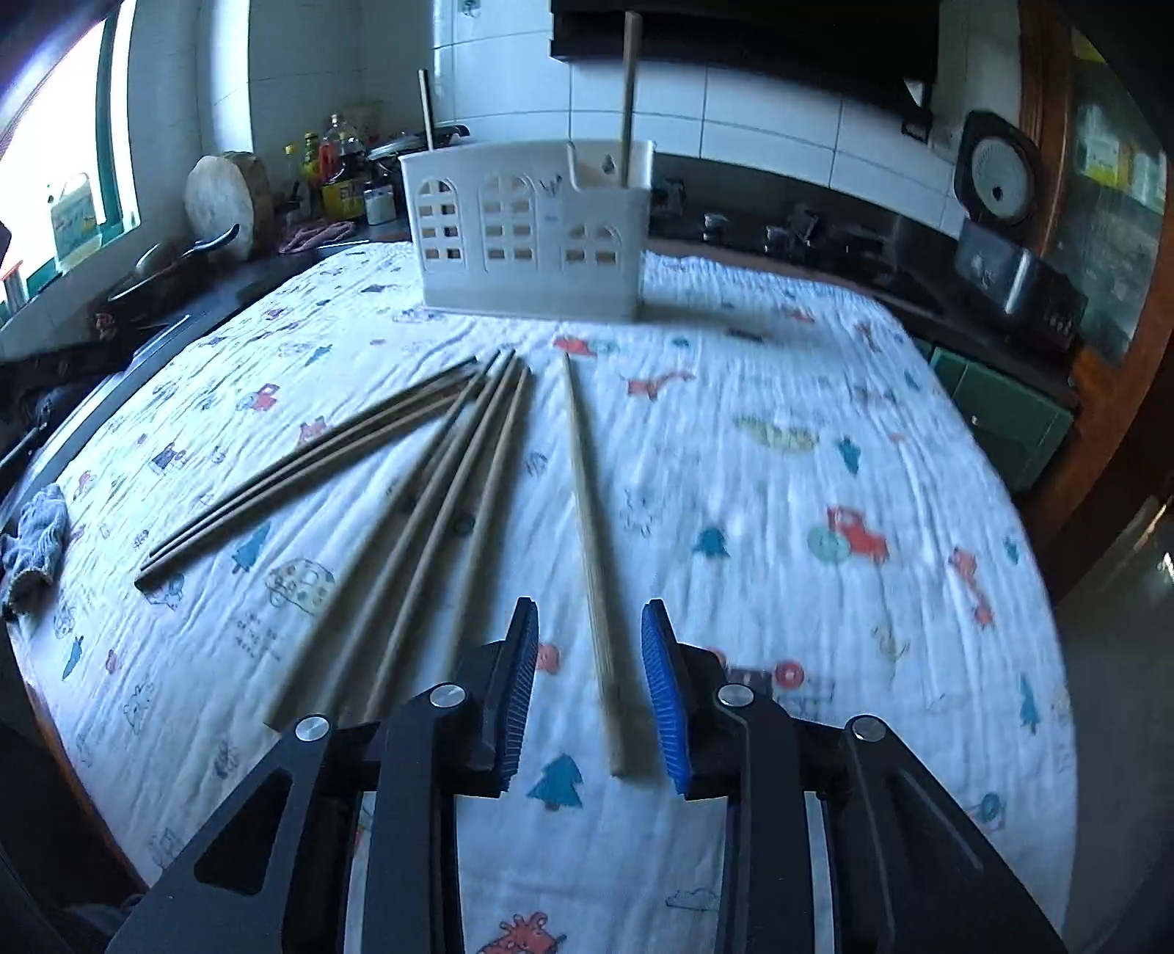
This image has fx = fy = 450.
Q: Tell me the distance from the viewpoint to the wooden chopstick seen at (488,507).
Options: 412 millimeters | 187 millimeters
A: 187 millimeters
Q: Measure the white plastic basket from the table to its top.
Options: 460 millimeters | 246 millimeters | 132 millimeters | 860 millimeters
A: 132 millimeters
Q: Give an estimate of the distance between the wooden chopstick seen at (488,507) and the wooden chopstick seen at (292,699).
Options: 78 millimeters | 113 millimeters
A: 113 millimeters
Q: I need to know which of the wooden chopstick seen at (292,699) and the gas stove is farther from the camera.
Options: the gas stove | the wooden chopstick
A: the gas stove
